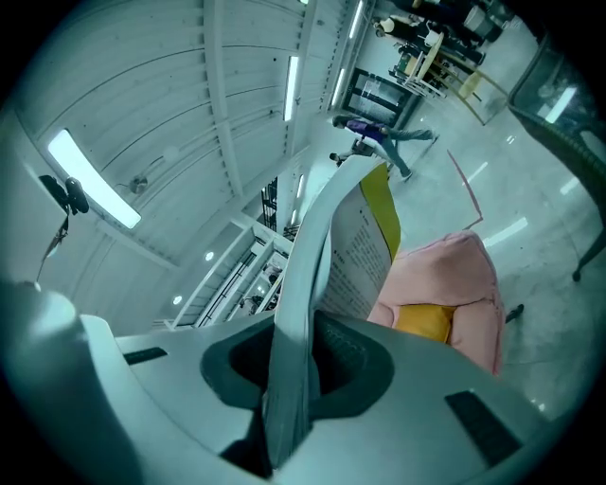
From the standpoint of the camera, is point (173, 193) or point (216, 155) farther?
point (216, 155)

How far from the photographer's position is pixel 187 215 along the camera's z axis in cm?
208.8

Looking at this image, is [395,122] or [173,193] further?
[395,122]

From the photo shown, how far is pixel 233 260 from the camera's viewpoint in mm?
2262

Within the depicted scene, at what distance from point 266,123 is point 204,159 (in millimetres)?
1571

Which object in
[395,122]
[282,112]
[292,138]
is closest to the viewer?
[282,112]

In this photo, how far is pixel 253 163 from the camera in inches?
116.52

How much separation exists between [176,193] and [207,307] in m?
1.90

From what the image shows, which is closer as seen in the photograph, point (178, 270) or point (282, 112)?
point (178, 270)

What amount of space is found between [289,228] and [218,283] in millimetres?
4665

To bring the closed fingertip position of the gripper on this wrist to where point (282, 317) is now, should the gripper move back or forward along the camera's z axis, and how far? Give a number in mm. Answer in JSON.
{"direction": "back", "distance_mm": 25}

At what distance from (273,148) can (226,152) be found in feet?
5.28

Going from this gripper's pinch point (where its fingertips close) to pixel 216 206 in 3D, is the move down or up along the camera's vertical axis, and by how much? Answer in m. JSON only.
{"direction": "up", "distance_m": 0.765}

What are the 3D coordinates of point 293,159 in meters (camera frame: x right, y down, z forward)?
(-0.273, -2.450, 3.999)

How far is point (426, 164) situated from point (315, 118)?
3.69 metres

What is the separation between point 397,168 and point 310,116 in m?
3.06

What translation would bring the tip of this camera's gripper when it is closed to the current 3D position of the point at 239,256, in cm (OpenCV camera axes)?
(-109.7, 22.7, 227.4)

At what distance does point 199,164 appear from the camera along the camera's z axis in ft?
5.87

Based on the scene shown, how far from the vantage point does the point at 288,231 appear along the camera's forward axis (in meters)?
6.53

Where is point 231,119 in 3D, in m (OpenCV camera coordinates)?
(-1.033, -1.767, 1.599)

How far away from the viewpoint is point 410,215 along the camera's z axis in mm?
1550

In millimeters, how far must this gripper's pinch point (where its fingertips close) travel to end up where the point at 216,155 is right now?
2774

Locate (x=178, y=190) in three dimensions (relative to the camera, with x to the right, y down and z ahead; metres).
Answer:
(-1.863, -0.746, 1.696)

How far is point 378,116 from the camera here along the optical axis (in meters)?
4.13

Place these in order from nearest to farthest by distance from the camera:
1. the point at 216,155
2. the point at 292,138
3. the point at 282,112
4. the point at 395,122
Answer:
1. the point at 216,155
2. the point at 282,112
3. the point at 292,138
4. the point at 395,122

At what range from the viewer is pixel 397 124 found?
3920mm

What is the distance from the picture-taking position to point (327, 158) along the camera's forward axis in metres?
4.56
